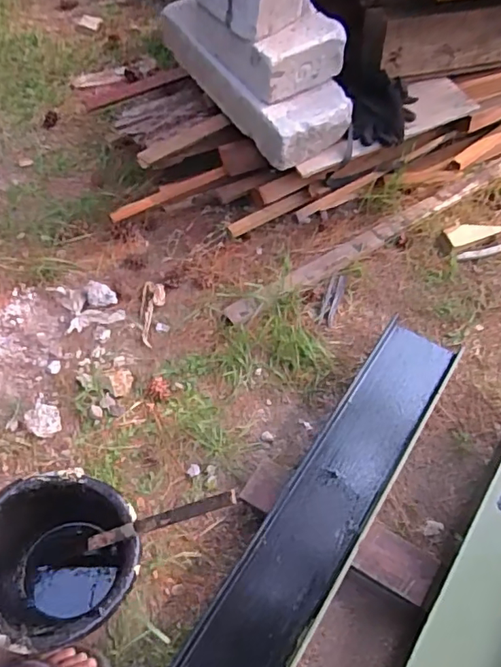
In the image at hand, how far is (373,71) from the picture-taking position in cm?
130.6

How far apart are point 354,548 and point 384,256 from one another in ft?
2.510

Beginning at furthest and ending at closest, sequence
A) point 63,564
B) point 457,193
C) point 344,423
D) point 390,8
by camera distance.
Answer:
point 457,193, point 390,8, point 344,423, point 63,564

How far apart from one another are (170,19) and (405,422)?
106.8cm

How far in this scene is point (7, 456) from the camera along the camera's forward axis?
3.277 feet

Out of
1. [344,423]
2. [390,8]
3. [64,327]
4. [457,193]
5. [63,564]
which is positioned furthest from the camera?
[457,193]

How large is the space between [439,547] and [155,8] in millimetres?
1971

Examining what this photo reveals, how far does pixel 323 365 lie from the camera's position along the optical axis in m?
1.154

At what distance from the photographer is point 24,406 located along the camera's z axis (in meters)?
1.057

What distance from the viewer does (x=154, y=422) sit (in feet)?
3.486

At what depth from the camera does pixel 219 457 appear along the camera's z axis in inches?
40.09

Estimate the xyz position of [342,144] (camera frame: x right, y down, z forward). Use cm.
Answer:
(21.1, -42.5, 128.4)

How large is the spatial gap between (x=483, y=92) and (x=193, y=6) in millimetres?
757

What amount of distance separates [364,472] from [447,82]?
1.059 m

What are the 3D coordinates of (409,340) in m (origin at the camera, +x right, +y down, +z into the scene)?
(0.326, 0.018, 1.099)

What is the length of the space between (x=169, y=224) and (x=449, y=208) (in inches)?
28.92

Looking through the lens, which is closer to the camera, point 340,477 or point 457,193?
point 340,477

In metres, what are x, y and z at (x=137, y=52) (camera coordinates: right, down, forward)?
(-0.350, -0.869, 1.815)

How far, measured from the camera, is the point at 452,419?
3.656 feet

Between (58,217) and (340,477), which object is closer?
(340,477)

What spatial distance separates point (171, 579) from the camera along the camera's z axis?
886mm

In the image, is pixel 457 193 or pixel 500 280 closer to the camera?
pixel 500 280

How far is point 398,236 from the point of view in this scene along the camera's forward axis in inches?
54.63
